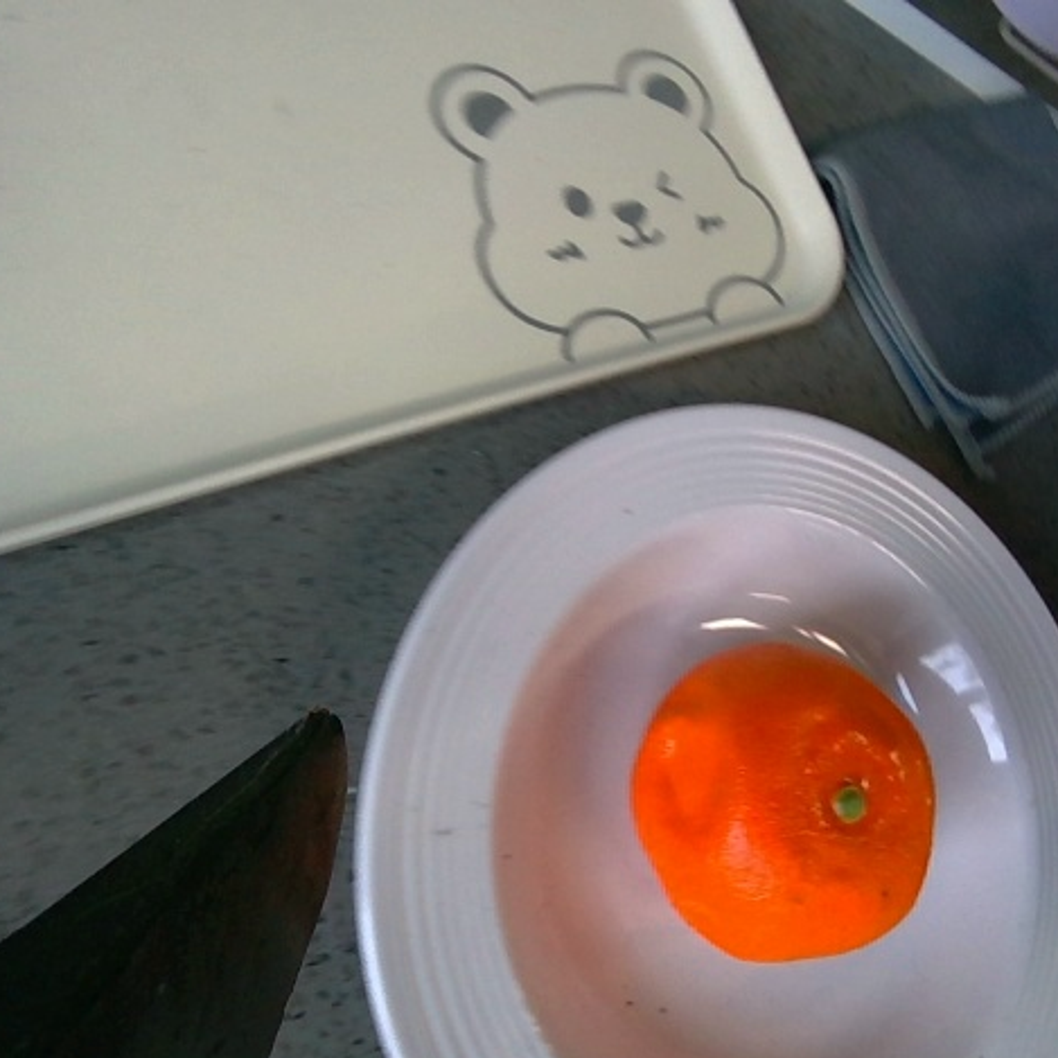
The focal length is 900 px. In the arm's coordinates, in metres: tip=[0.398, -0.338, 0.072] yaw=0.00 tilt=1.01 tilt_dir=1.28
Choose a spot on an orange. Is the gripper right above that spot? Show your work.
Orange: at (783, 790)
Going straight down, the gripper lands at: (439, 838)
Error right in the image ≈ 0.068 m
Error up in the image ≈ 0.012 m
Image right, in the arm's axes = (cos(yaw), sin(yaw)) = (cos(0.00), sin(0.00)) = (1.000, 0.000)
Image up, in the arm's axes = (-sin(yaw), cos(yaw)) = (0.000, 1.000)
Move = error right × image right + error up × image up = 0.068 × (1.000, 0.000) + 0.012 × (0.000, 1.000) = (0.068, 0.012) m
Target = tip + move = (0.398, -0.338) + (0.068, 0.012) = (0.466, -0.326) m
Distance to move = √(0.068² + 0.012²) = 0.069 m
Lined up (within 0.02 m)? 0.069 ≥ 0.02, so no
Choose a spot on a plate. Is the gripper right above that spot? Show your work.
Plate: at (526, 953)
Going straight down, the gripper lands at: (439, 838)
Error right in the image ≈ 0.025 m
Error up in the image ≈ -0.022 m
Image right, in the arm's axes = (cos(yaw), sin(yaw)) = (cos(0.00), sin(0.00)) = (1.000, 0.000)
Image up, in the arm's axes = (-sin(yaw), cos(yaw)) = (0.000, 1.000)
Move = error right × image right + error up × image up = 0.025 × (1.000, 0.000) + (-0.022) × (0.000, 1.000) = (0.025, -0.022) m
Target = tip + move = (0.398, -0.338) + (0.025, -0.022) = (0.423, -0.360) m
Distance to move = √(0.025² + (-0.022)²) = 0.033 m
Lined up (within 0.02 m)? 0.033 ≥ 0.02, so no
